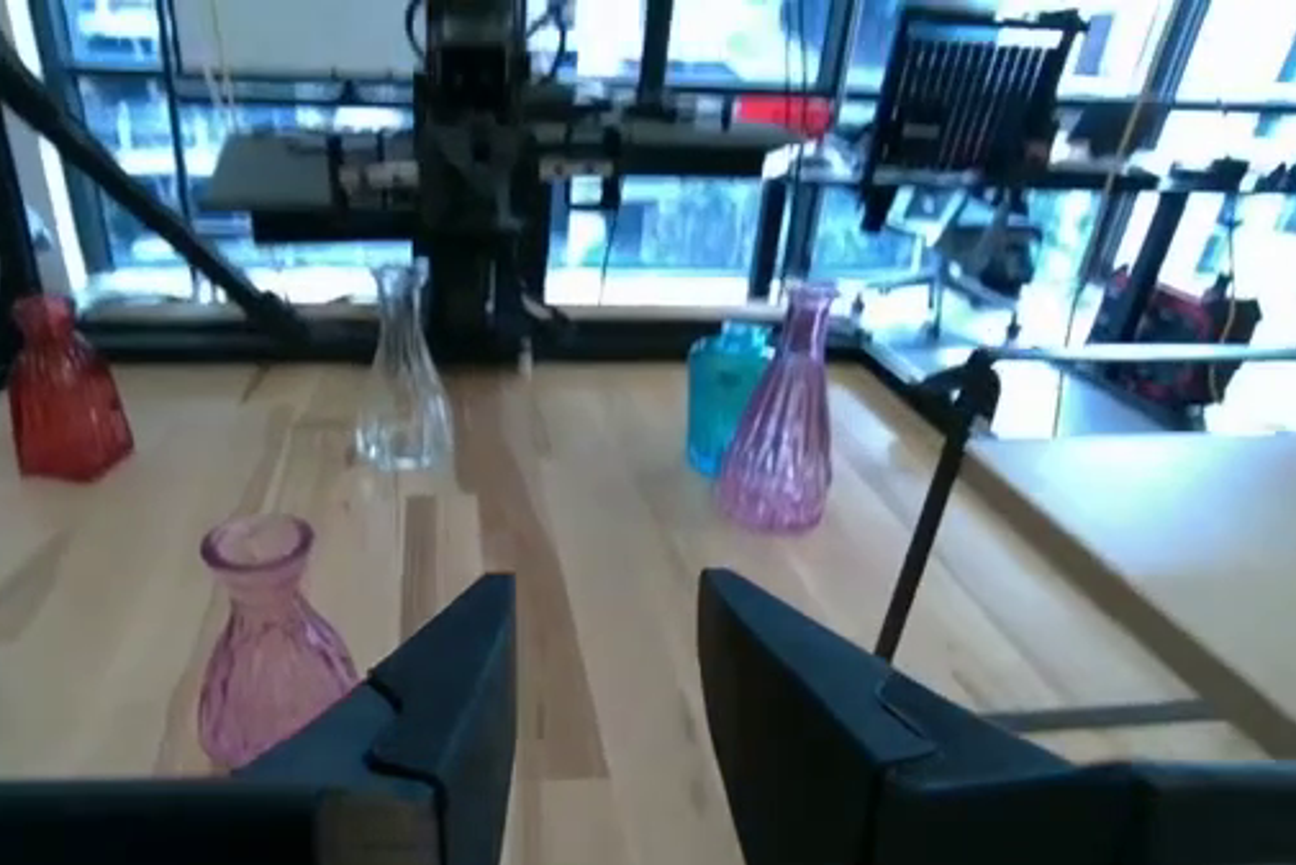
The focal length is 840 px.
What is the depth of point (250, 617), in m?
0.288
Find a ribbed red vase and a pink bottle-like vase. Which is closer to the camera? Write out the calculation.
Ribbed red vase: at (73, 437), depth ≈ 52.3 cm
Pink bottle-like vase: at (278, 676), depth ≈ 29.6 cm
Depths: 29.6 < 52.3
Closer to the camera: pink bottle-like vase
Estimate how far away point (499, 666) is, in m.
0.080
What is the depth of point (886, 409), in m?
0.686
